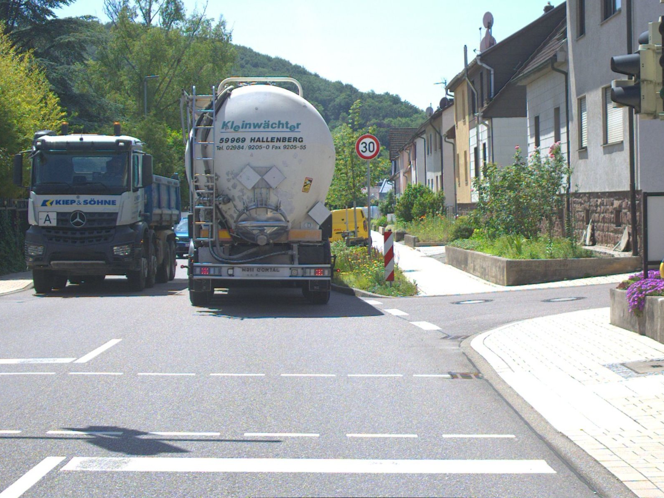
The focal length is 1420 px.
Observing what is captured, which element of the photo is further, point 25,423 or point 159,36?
point 159,36

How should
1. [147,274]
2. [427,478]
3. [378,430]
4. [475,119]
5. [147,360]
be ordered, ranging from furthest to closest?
[475,119] > [147,274] > [147,360] > [378,430] > [427,478]

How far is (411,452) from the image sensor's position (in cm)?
954

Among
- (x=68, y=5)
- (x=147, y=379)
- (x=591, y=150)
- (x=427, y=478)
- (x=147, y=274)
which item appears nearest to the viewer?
(x=427, y=478)

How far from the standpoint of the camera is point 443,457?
9437mm

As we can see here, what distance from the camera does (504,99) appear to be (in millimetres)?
53809

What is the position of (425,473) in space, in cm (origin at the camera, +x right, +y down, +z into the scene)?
(57, 137, 874)

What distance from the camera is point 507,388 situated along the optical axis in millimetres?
13172

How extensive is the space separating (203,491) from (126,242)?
898 inches

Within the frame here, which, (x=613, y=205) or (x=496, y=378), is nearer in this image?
(x=496, y=378)

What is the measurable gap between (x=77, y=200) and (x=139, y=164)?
6.18ft

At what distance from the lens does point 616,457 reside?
9.04 metres

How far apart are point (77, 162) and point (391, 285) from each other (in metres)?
7.52

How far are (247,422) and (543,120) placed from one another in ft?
112

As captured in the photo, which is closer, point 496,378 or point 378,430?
point 378,430

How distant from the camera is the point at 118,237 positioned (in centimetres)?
3055

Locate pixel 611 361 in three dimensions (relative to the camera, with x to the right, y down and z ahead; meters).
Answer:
(2.84, 1.13, 14.41)

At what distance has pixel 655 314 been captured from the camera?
16141mm

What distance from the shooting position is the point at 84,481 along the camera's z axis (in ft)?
27.4

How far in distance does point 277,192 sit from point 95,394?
10658mm

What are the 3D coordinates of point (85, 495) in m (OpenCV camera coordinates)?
(-1.37, 1.36, 7.92)

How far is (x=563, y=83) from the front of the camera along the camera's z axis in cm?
3949

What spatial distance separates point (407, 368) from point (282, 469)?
6.19m
